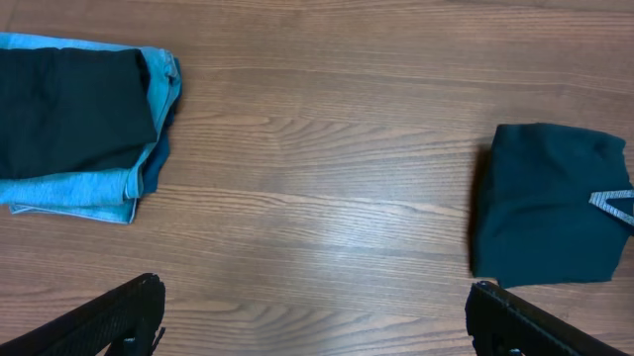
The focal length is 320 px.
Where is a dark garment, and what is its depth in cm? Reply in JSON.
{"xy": [77, 127], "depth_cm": 39.5}
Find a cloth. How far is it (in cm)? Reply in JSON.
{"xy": [62, 193], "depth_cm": 42.0}
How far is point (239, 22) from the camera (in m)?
0.560
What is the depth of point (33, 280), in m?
0.458
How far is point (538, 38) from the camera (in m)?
0.558
